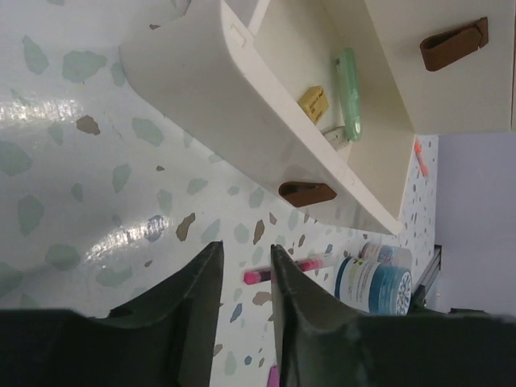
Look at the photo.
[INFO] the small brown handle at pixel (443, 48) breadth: 0.018 metres
